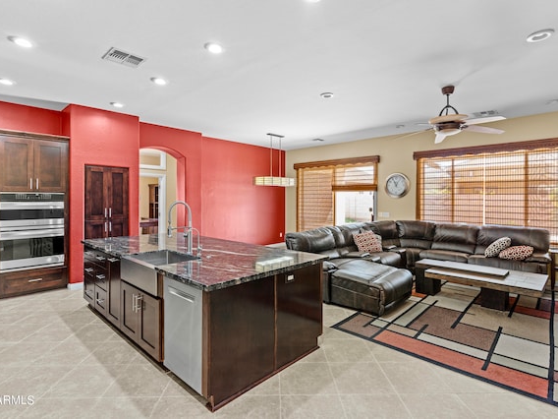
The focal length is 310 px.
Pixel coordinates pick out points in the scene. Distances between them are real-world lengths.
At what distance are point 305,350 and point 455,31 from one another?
120 inches

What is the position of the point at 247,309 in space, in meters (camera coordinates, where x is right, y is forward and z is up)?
(-0.23, 2.21, -0.70)

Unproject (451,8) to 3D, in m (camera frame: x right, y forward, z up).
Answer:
(1.29, 2.36, 1.51)

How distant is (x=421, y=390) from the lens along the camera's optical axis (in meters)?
2.30

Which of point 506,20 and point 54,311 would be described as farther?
point 54,311

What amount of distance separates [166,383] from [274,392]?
2.71 ft

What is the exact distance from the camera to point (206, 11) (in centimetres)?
239

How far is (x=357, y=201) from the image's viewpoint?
305 inches

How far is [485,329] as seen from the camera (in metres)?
3.35

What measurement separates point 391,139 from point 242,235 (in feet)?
13.9

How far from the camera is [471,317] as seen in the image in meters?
3.71

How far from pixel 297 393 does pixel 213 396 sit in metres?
0.60

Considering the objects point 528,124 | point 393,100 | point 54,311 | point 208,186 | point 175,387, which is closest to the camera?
point 175,387

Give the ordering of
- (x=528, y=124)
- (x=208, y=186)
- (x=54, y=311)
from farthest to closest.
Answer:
(x=208, y=186), (x=528, y=124), (x=54, y=311)

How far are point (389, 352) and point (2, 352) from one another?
3.48 meters

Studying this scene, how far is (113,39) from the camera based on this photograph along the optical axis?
281 cm

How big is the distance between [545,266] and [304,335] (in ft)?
12.9

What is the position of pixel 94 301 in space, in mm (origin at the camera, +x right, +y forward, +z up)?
(-2110, 3589, -1052)

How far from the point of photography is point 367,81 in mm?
3783

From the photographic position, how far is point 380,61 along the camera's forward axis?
3255 mm

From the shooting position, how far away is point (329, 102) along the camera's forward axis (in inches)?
182

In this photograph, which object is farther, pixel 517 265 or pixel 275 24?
pixel 517 265

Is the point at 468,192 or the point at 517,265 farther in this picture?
the point at 468,192
